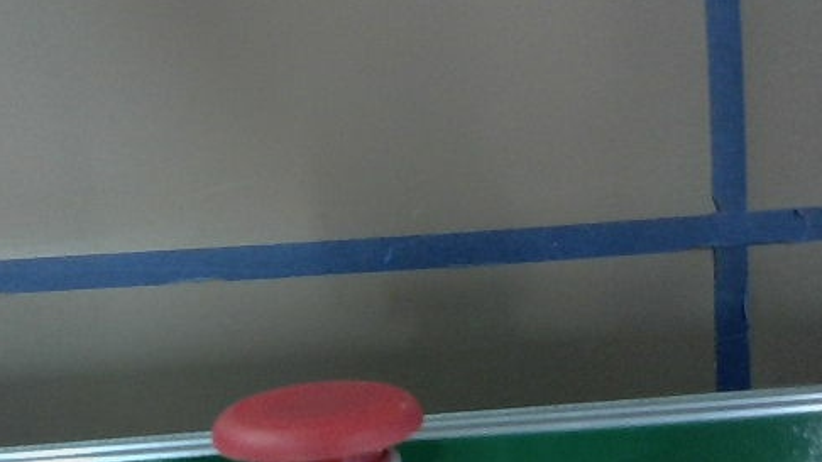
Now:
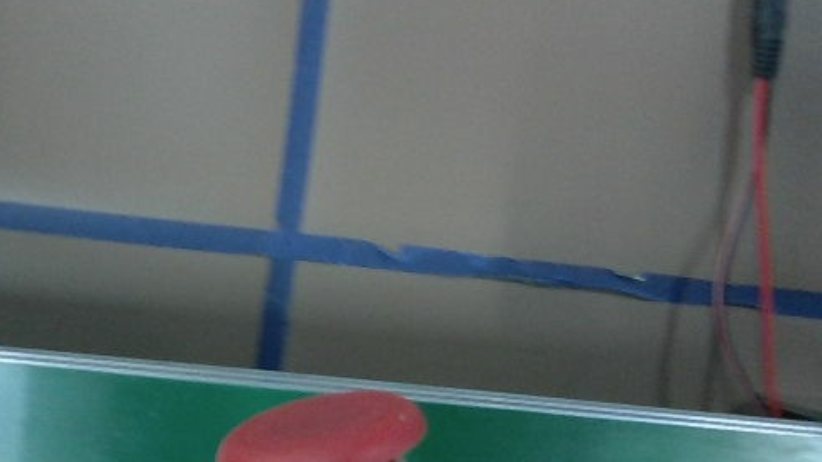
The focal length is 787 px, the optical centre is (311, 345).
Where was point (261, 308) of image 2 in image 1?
[713, 314]
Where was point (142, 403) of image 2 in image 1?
[744, 453]
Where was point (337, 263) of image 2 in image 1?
[798, 239]
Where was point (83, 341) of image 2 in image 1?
[499, 390]
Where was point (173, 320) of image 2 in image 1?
[605, 346]
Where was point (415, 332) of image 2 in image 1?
out of view
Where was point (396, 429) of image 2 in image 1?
moved
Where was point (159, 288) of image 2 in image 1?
[583, 310]
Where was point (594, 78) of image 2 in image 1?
out of view
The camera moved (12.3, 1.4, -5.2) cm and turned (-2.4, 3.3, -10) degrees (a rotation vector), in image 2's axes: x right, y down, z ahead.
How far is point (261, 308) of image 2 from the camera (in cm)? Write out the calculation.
In image 1: (713, 314)
Lens distortion: small
With the camera's turn undone = (713, 314) rotated by (2.4, -3.3, 10) degrees = (660, 347)
Shift in x = 660 - 261 = 399 px
Pixels from centre = 660 - 311 = 349 px
Depth = (focal length * move right - pixels from centre * move ahead) / shift = (787 * 12.3 - 349 * (-5.2)) / 399 = (9680.1 - (-1814.8)) / 399 = 11494.9 / 399 = 28.8 cm
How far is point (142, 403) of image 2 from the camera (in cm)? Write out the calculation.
In image 1: (744, 453)
Lens distortion: small
With the camera's turn undone = (744, 453) rotated by (2.4, -3.3, 10) degrees = (663, 484)
Shift in x = 663 - 142 = 521 px
Pixels from centre = 663 - 311 = 352 px
Depth = (focal length * move right - pixels from centre * move ahead) / shift = (787 * 12.3 - 352 * (-5.2)) / 521 = (9680.1 - (-1830.4)) / 521 = 11510.5 / 521 = 22.1 cm
